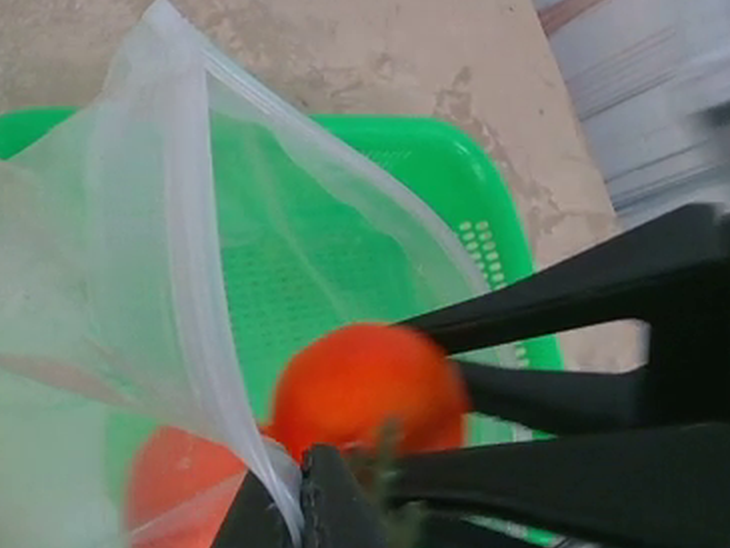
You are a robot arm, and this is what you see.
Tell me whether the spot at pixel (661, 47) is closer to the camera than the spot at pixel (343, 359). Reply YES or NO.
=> NO
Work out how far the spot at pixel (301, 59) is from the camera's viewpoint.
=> 582 mm
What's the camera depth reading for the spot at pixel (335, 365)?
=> 165 mm
